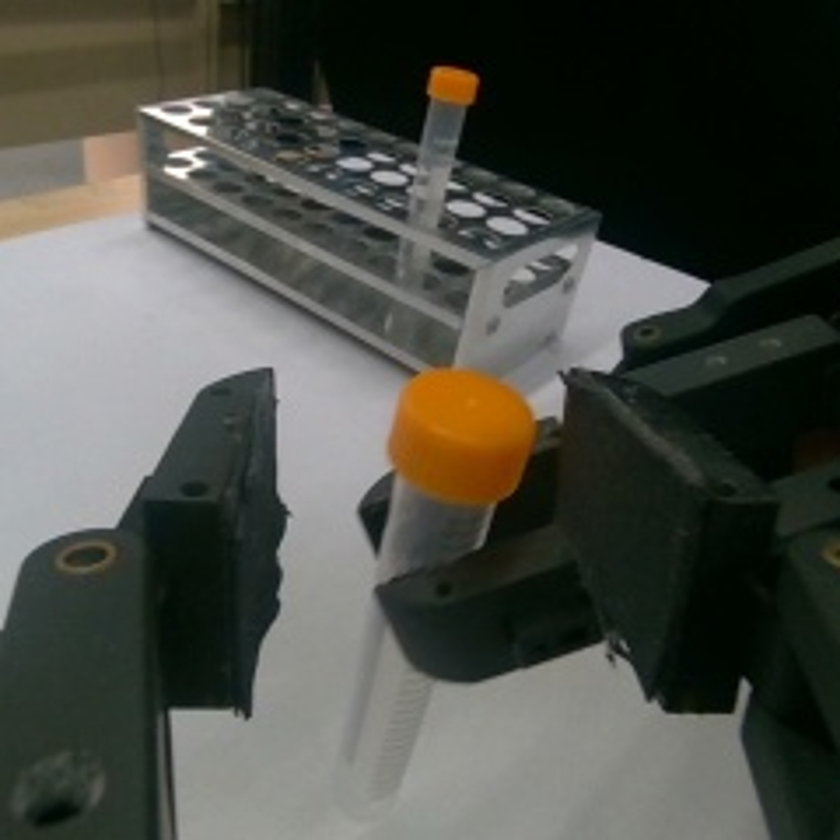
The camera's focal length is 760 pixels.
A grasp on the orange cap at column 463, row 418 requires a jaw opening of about 2.1 centimeters.
